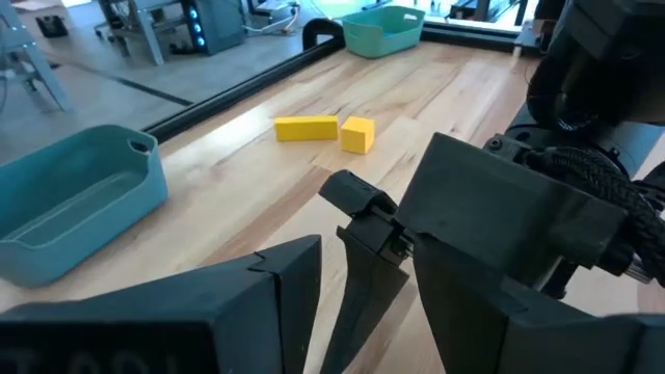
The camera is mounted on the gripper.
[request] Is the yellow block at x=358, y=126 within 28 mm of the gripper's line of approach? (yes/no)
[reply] yes
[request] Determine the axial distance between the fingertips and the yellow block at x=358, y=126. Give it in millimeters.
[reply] The fingertips would draw even with the yellow block at x=358, y=126 after a forward move of 287 mm.
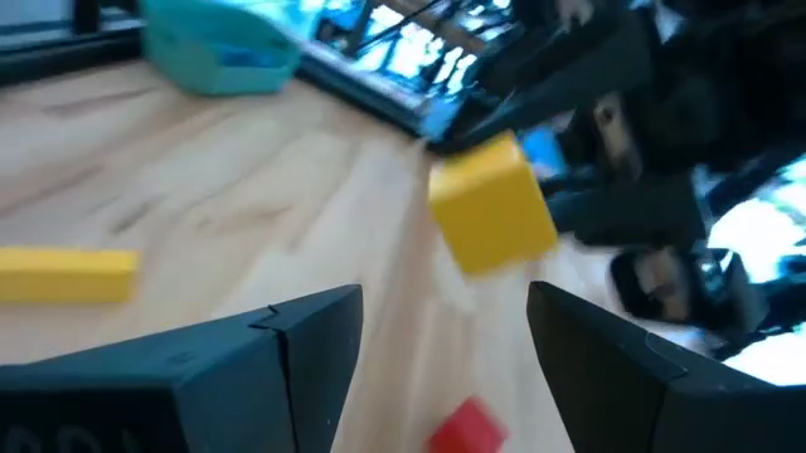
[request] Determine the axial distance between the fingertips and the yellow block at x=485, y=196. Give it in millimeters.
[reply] The fingertips would draw even with the yellow block at x=485, y=196 after a forward move of 16 mm.
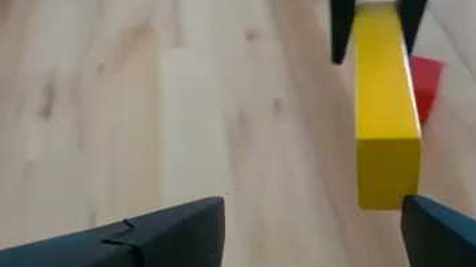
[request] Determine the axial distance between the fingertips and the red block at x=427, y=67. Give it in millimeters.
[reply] The fingertips would draw even with the red block at x=427, y=67 after a forward move of 174 mm.
